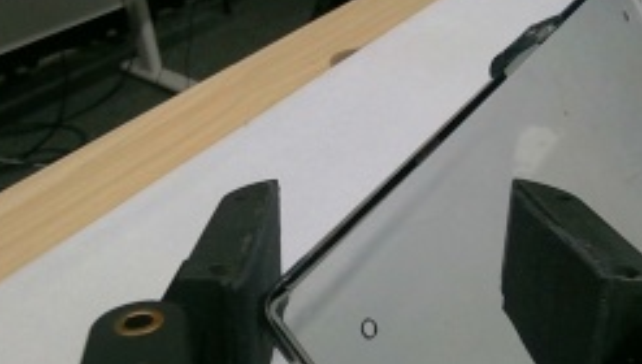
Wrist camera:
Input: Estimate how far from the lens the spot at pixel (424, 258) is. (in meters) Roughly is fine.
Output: 0.10 m
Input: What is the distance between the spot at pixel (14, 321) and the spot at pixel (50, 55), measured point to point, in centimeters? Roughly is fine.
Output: 189 cm
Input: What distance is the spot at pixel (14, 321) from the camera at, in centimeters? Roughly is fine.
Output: 25 cm
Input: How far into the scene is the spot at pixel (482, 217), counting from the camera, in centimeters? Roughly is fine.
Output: 12 cm
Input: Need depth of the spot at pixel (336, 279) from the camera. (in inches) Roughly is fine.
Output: 3 in
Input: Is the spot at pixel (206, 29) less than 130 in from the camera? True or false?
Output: true
